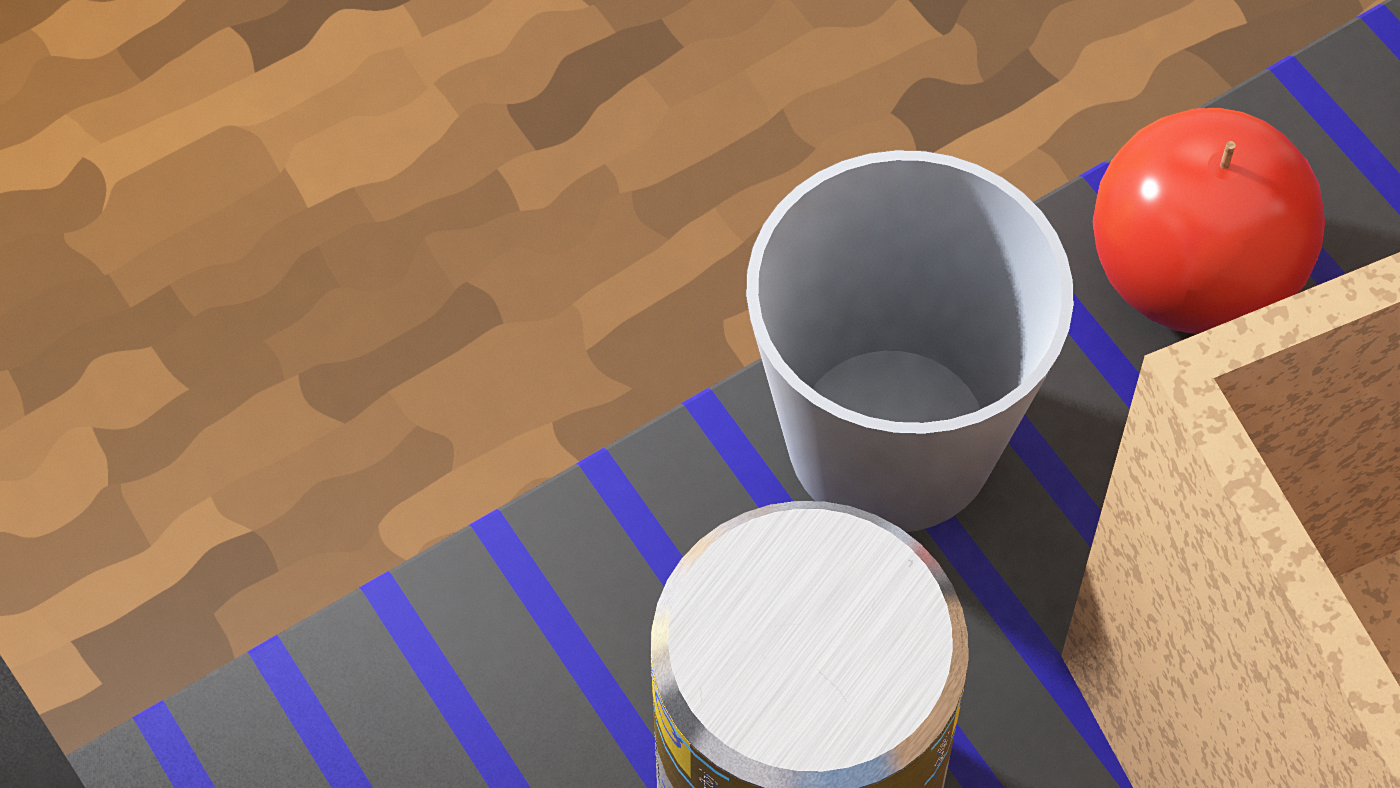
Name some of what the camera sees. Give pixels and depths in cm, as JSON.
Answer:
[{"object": "cup", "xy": [905, 328], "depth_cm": 80.9}]

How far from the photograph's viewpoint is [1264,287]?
0.785 meters

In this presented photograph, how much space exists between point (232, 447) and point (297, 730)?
3.430ft

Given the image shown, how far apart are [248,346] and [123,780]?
3.558ft

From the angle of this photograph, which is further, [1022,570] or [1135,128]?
[1135,128]

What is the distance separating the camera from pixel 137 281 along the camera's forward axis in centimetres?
185.2

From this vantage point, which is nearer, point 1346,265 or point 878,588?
point 878,588

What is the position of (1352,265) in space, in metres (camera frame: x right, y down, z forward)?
(0.191, -0.038, 0.835)

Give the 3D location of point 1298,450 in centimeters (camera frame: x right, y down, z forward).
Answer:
(14.4, 1.4, 68.7)

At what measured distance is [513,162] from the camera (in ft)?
6.214

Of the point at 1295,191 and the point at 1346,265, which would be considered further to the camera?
the point at 1346,265

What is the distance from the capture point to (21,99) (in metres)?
1.919

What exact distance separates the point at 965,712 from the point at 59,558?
109.4 centimetres

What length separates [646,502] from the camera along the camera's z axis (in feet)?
2.624

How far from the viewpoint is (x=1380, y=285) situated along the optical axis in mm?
636

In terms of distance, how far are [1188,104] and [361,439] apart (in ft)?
1.955

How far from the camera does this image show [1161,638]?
69.0 centimetres

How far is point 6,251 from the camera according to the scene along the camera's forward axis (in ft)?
6.114
